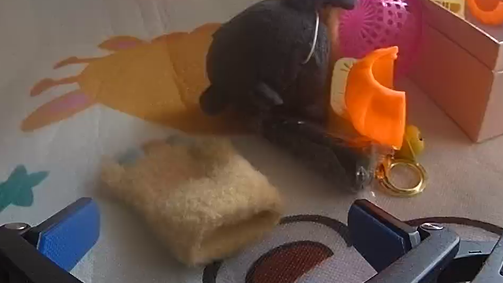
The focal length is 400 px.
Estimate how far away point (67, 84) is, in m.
0.327
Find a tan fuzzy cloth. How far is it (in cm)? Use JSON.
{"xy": [201, 197], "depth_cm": 17.5}
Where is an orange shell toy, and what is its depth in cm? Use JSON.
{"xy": [488, 7], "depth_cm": 33.9}
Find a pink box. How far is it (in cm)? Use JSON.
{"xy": [497, 79], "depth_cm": 18.3}
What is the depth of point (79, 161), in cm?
23.7
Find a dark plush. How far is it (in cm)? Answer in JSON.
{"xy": [257, 72], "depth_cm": 21.8}
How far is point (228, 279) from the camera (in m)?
0.167
